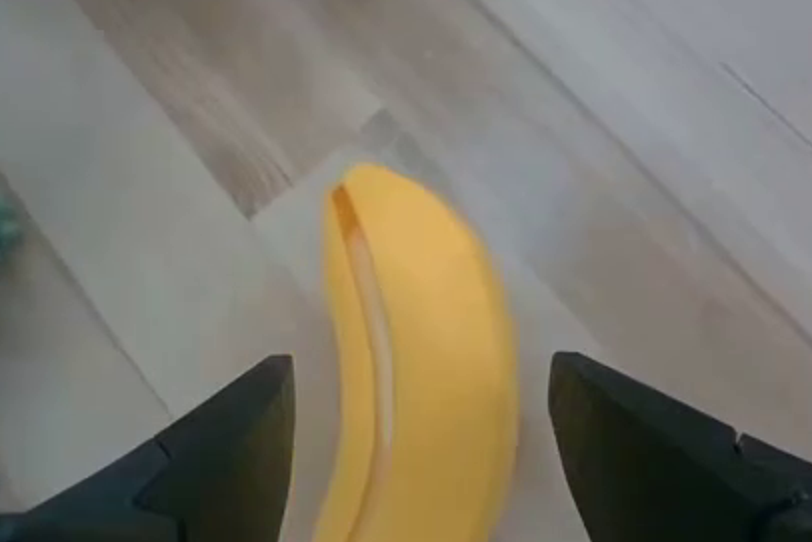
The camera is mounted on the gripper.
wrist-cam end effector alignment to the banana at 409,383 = Left 0.2 cm, then down 0.6 cm
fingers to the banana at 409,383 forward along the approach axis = 0.8 cm
